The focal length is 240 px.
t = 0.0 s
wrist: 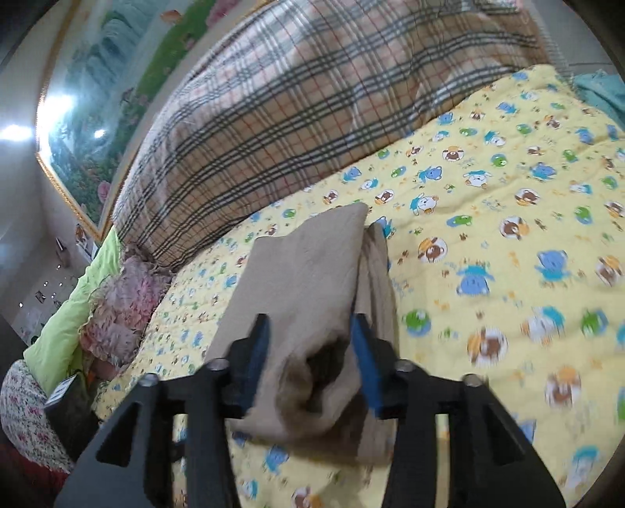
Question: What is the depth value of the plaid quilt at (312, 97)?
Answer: 35.0cm

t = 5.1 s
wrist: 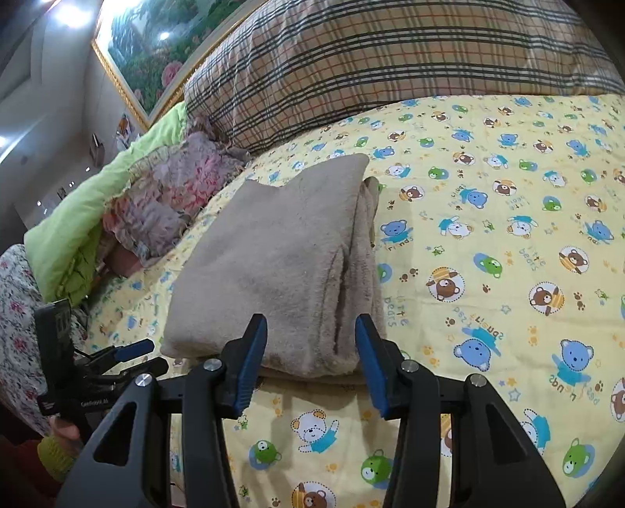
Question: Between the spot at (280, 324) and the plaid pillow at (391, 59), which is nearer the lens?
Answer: the spot at (280, 324)

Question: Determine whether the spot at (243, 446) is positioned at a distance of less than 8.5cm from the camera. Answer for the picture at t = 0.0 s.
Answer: nope

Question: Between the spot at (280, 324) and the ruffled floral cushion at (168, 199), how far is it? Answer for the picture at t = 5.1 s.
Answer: 55.3cm

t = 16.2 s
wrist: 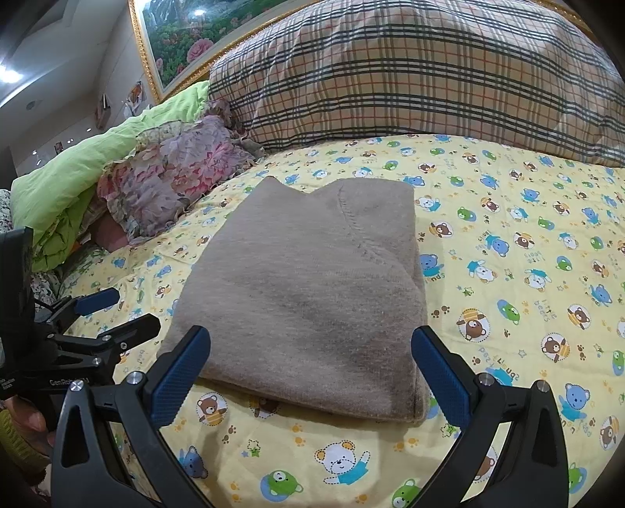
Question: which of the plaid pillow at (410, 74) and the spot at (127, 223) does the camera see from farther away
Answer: the spot at (127, 223)

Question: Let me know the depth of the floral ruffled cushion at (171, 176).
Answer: 48.6cm

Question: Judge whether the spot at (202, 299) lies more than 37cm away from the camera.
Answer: nope

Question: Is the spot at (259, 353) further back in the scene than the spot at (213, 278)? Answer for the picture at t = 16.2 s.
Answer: nope

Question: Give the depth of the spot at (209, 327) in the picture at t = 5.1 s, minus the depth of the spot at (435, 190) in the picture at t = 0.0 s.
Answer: -7.9cm

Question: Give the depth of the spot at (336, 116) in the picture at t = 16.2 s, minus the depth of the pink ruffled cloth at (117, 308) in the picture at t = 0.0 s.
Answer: -14.4cm

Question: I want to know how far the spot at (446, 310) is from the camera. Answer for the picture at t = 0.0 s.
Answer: 17.3cm

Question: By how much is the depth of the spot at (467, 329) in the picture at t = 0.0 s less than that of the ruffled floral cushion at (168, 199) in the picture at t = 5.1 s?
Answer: 38.5cm

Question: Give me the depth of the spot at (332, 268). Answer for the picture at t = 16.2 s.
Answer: 17.9cm

